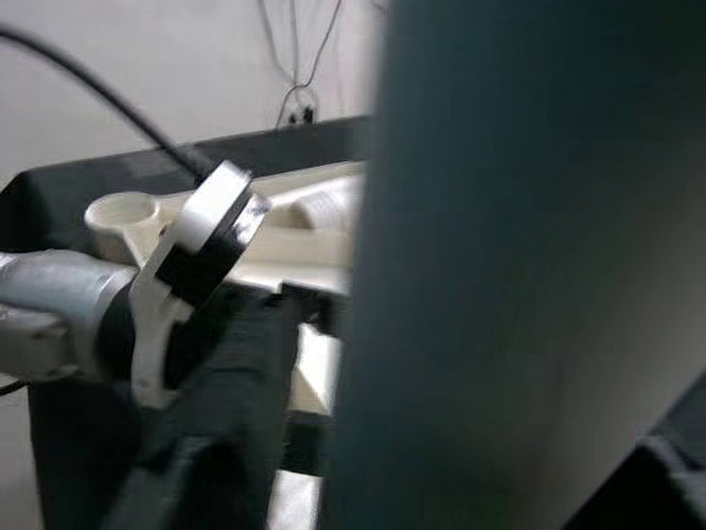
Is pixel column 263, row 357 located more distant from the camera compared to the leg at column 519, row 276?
Yes

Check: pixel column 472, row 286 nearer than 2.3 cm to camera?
No

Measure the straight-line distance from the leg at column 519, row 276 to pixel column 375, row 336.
About 1.8 cm

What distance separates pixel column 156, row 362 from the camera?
About 19.8 cm

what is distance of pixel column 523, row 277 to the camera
About 4.5 cm

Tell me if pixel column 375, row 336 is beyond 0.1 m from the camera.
No

